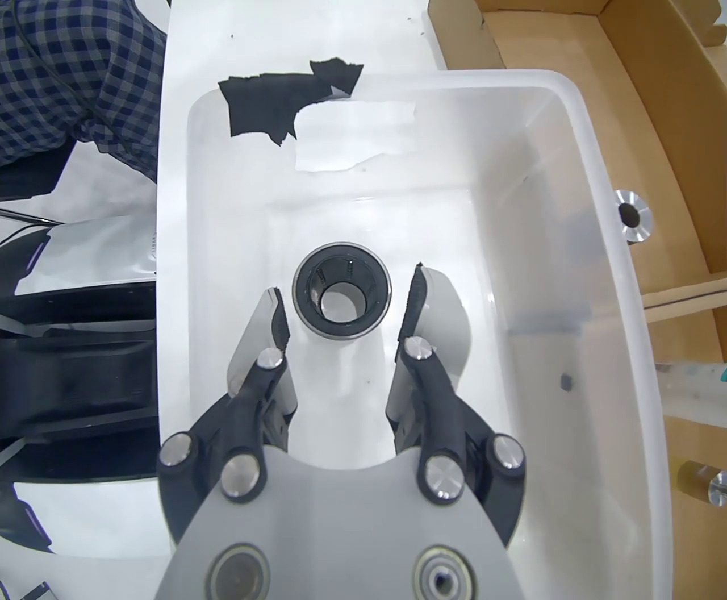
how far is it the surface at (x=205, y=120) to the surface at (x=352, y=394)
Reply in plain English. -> The distance is about 189 mm.
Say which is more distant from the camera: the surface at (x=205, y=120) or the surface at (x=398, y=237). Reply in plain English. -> I'd go with the surface at (x=398, y=237).
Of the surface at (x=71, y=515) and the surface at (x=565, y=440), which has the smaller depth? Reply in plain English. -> The surface at (x=565, y=440) is closest.
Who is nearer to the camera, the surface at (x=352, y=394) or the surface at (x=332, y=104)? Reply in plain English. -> The surface at (x=332, y=104) sits closer.
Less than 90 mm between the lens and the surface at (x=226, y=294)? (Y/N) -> N
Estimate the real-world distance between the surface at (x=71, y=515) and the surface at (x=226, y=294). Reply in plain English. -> Around 517 mm.
